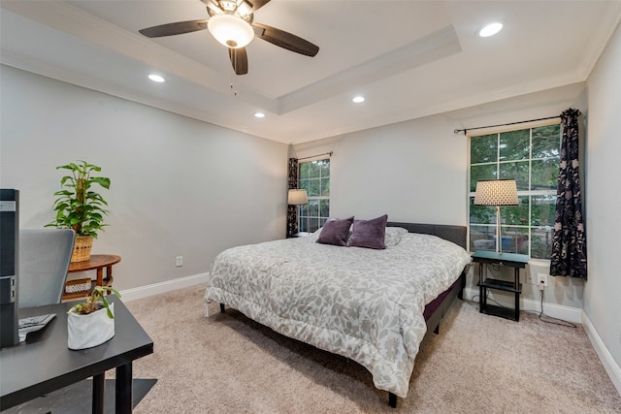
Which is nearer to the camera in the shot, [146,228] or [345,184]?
[146,228]

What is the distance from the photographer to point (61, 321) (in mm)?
941

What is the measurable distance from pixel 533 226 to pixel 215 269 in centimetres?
339

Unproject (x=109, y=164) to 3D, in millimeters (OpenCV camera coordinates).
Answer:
(-2247, -476, 2854)

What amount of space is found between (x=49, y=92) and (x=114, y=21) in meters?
1.11

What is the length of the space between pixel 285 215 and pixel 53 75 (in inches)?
138

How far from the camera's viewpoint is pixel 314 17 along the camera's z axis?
6.61ft

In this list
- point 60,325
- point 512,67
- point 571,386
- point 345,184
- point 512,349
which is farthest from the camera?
point 345,184

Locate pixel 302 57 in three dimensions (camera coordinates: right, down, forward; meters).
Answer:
(-0.08, -1.46, 2.51)

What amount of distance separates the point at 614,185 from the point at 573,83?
4.64 feet

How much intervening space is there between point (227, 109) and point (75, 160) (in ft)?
5.72

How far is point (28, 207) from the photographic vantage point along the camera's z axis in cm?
238

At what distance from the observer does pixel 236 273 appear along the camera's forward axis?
2.32 meters

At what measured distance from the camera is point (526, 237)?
281 centimetres

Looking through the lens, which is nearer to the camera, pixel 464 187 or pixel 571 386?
pixel 571 386

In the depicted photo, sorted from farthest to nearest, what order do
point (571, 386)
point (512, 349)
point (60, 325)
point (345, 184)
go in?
point (345, 184) → point (512, 349) → point (571, 386) → point (60, 325)

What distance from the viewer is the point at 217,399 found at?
1521mm

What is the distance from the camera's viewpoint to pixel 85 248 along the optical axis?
2.24 meters

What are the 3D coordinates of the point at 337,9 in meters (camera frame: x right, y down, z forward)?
(0.20, -1.49, 1.92)

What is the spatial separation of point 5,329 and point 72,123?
2.71 meters

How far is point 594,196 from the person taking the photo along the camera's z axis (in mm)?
2146

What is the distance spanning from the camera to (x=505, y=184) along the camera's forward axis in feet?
8.40

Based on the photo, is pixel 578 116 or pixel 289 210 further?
pixel 289 210
